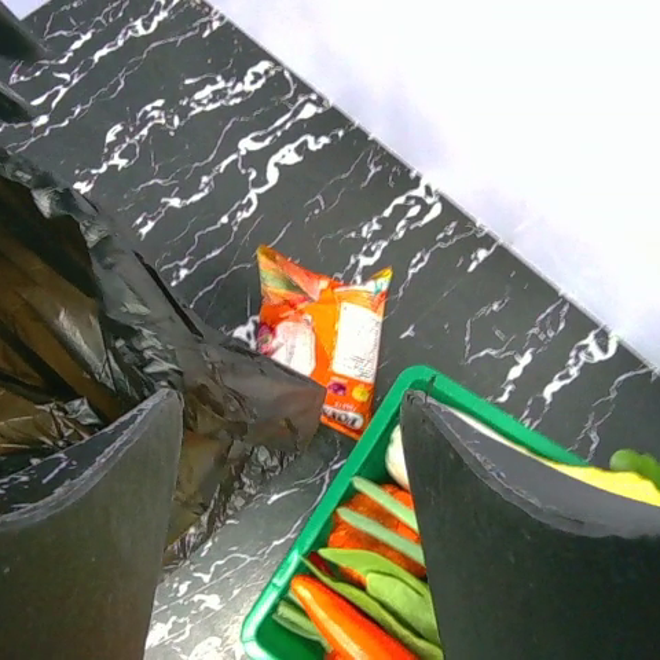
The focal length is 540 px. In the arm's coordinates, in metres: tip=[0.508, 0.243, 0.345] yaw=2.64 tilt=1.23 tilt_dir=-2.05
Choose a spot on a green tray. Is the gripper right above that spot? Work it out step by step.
Green tray: pixel (268, 640)
Where the gripper would land: (317, 495)
Gap right in the image ≈ -0.036 m
Gap up in the image ≈ -0.103 m
Image right, in the arm's axes = (cos(yaw), sin(yaw)) = (cos(2.64), sin(2.64)) = (-0.877, 0.481)
Image up, in the arm's axes = (-sin(yaw), cos(yaw)) = (-0.481, -0.877)
Move = gap right · image right + gap up · image up = -0.036 · (-0.877, 0.481) + (-0.103) · (-0.481, -0.877) = (0.081, 0.073) m
New position = tip + move = (0.508, 0.243) + (0.081, 0.073) = (0.589, 0.316) m
Length of the move = √(0.081² + 0.073²) = 0.109 m
Lined up (within 0.02 m)? 0.109 ≥ 0.02, so no
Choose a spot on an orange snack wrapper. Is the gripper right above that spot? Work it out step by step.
Orange snack wrapper: pixel (319, 329)
Where the gripper would land: (317, 495)
Gap right in the image ≈ 0.004 m
Gap up in the image ≈ 0.128 m
Image right, in the arm's axes = (cos(yaw), sin(yaw)) = (cos(2.64), sin(2.64)) = (-0.877, 0.481)
Image up, in the arm's axes = (-sin(yaw), cos(yaw)) = (-0.481, -0.877)
Move = gap right · image right + gap up · image up = 0.004 · (-0.877, 0.481) + 0.128 · (-0.481, -0.877) = (-0.065, -0.110) m
New position = tip + move = (0.508, 0.243) + (-0.065, -0.110) = (0.443, 0.133) m
Length of the move = √((-0.065)² + (-0.110)²) = 0.128 m
Lined up (within 0.02 m)? 0.128 ≥ 0.02, so no
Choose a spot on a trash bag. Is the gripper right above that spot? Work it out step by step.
Trash bag: pixel (14, 329)
Where the gripper would land: (317, 495)
Gap right in the image ≈ -0.204 m
Gap up in the image ≈ 0.100 m
Image right, in the arm's axes = (cos(yaw), sin(yaw)) = (cos(2.64), sin(2.64)) = (-0.877, 0.481)
Image up, in the arm's axes = (-sin(yaw), cos(yaw)) = (-0.481, -0.877)
Move = gap right · image right + gap up · image up = -0.204 · (-0.877, 0.481) + 0.100 · (-0.481, -0.877) = (0.131, -0.186) m
New position = tip + move = (0.508, 0.243) + (0.131, -0.186) = (0.639, 0.057) m
Length of the move = √(0.131² + (-0.186)²) = 0.228 m
Lined up (within 0.02 m)? 0.228 ≥ 0.02, so no
